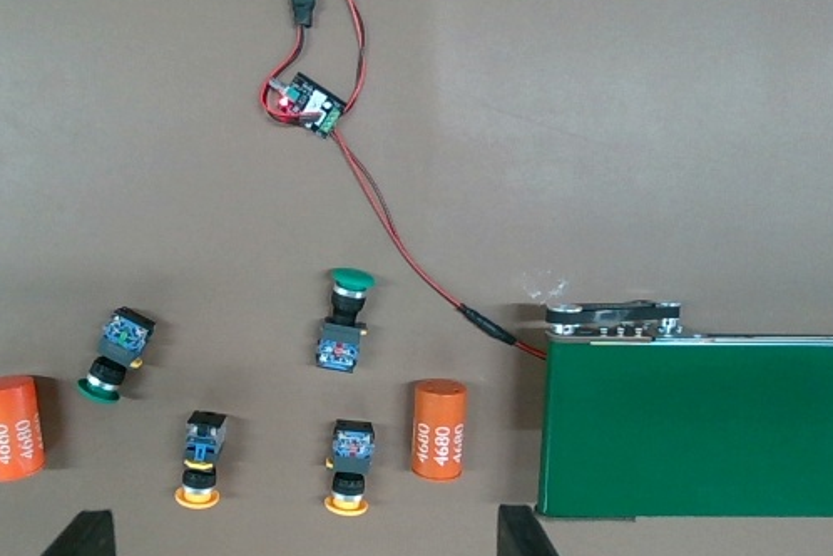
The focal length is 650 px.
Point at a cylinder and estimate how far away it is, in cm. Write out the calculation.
Location: (9, 426)
Edges: (2, 376), (17, 479)
Size in pixels = sqrt((17 - 2)^2 + (479 - 376)^2) = 104 px
Actual size: about 8.9 cm
Depth = focal length * actual size / size in pixels = 650 * 8.9 / 104 = 55.6 cm
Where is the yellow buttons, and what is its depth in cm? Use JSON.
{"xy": [201, 459], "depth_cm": 55.9}
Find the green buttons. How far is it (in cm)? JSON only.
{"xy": [114, 355], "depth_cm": 55.2}
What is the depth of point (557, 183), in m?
0.567
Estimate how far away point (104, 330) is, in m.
0.549
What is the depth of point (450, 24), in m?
0.546
